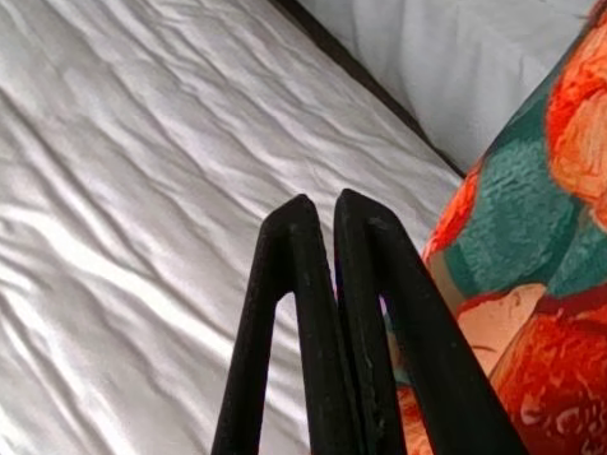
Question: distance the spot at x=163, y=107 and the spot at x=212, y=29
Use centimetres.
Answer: 19.6 cm

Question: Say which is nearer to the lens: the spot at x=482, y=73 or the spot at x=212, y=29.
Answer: the spot at x=212, y=29

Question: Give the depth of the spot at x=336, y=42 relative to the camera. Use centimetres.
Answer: 175.7 cm

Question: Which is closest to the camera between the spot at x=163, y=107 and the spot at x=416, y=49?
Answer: the spot at x=163, y=107

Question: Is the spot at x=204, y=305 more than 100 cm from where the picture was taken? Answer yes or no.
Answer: no

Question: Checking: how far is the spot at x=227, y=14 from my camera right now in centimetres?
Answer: 104.3 cm

